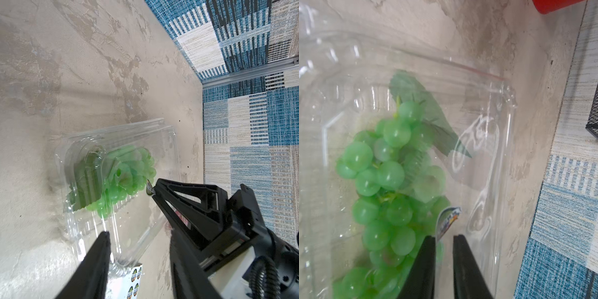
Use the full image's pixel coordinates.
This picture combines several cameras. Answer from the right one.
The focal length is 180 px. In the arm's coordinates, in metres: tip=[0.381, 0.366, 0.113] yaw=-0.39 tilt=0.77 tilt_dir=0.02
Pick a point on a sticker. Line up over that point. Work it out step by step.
Sticker: pixel (448, 220)
Going straight down, the gripper lands at: (389, 201)
Offset right in the picture ≈ 0.012 m
Offset up in the picture ≈ 0.006 m, after correcting for the viewing angle (in raw pixels, the point is below the landing spot)
Picture right, in the arm's axes = (cos(yaw), sin(yaw)) = (cos(-0.39), sin(-0.39)) = (0.925, -0.380)
Picture up, in the arm's axes = (-sin(yaw), cos(yaw)) = (0.380, 0.925)
Move = offset right × picture right + offset up × picture up = 0.012 × (0.925, -0.380) + 0.006 × (0.380, 0.925) = (0.013, 0.001) m
Target = tip + move = (0.381, 0.366) + (0.013, 0.001) = (0.394, 0.367) m
Length of the move = √(0.013² + 0.001²) = 0.013 m
Already lined up (within 0.02 m)? 0.013 < 0.02, so yes
